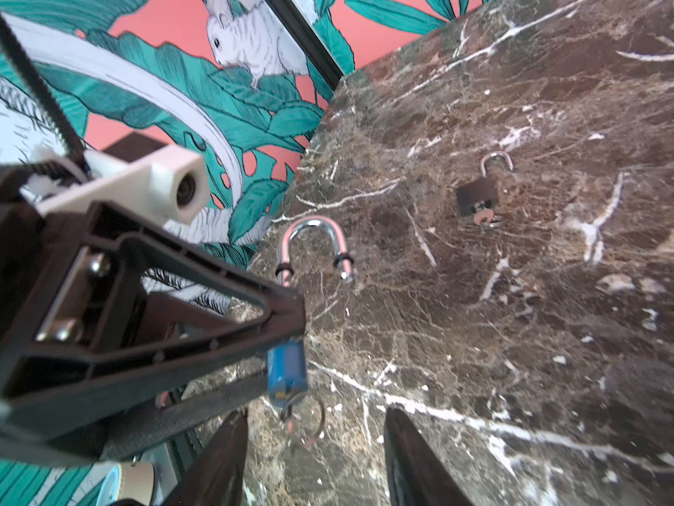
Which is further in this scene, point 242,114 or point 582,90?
point 242,114

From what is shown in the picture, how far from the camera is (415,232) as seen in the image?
0.325 meters

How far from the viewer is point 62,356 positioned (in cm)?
6.0

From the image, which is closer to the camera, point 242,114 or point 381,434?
point 381,434

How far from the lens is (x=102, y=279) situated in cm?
8.2

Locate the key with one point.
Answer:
(287, 407)

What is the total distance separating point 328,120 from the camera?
1.966 feet

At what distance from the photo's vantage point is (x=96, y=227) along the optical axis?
0.276ft

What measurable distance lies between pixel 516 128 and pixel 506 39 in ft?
0.484

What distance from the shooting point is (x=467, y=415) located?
0.712 feet

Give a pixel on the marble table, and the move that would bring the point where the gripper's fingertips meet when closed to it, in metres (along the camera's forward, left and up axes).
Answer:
(525, 327), offset (0.129, -0.148, 0.001)

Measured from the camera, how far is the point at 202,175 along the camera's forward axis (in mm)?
160

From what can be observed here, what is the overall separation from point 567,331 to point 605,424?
53mm

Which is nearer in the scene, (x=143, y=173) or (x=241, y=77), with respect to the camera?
(x=143, y=173)

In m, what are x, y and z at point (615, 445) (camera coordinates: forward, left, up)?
(0.169, -0.155, -0.101)

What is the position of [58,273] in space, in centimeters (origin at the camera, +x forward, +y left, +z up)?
(7.0, 7.5, -0.5)

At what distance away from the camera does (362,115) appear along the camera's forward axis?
1.688ft

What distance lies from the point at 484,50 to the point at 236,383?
46.3 cm

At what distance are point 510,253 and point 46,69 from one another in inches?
23.91
